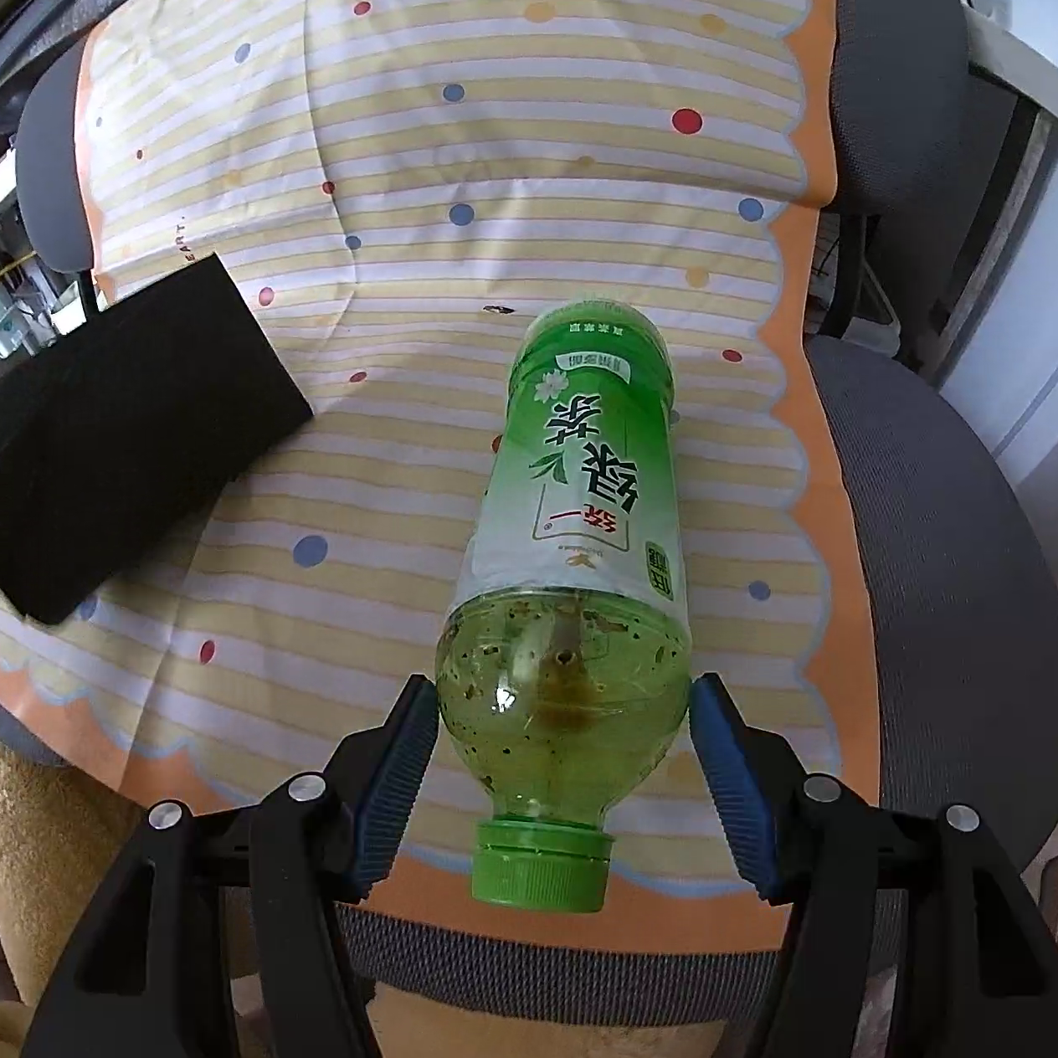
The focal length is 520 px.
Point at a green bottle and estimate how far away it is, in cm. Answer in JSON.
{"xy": [563, 672], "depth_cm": 10.4}
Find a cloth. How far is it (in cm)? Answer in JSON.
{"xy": [405, 173], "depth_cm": 23.0}
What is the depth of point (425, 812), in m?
0.149
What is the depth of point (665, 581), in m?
0.123
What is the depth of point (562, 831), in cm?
9.8
